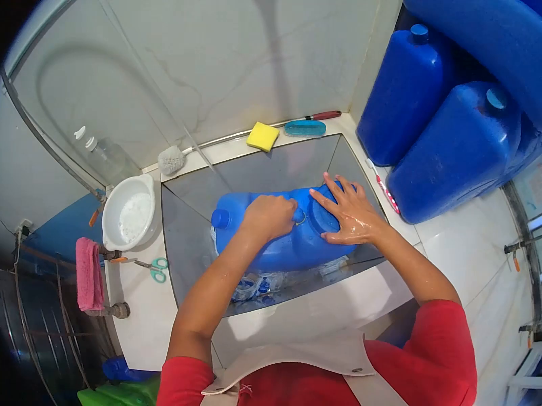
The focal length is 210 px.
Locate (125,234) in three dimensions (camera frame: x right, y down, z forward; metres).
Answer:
(-0.439, 0.092, 0.508)

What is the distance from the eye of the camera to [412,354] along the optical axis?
0.16m

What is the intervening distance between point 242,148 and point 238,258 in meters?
0.38

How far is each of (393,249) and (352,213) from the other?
103 millimetres

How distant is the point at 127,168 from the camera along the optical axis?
0.53 m

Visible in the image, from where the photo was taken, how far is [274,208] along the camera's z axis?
37.0cm

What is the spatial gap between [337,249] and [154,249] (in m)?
0.47

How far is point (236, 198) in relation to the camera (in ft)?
1.46

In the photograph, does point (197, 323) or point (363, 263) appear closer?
point (197, 323)

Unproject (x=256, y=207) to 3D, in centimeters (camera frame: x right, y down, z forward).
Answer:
(-2.6, 0.8, 37.5)

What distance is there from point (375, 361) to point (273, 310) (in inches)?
10.96

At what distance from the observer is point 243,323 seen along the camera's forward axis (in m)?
0.42

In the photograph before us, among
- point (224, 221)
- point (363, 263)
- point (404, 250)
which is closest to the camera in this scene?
point (404, 250)

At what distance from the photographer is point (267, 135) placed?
1.890 feet

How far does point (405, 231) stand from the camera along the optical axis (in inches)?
18.73

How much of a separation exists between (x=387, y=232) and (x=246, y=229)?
257 mm

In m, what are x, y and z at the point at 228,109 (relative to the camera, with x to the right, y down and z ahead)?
(-0.122, -0.255, 0.529)

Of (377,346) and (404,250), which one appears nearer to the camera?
(377,346)

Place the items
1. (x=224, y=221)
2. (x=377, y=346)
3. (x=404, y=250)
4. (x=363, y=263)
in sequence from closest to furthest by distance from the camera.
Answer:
1. (x=377, y=346)
2. (x=404, y=250)
3. (x=224, y=221)
4. (x=363, y=263)

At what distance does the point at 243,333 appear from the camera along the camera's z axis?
41.6 centimetres

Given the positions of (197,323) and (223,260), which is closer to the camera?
(197,323)

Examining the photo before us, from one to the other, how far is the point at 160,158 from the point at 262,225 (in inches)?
15.34

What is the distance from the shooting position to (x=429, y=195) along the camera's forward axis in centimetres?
35.3
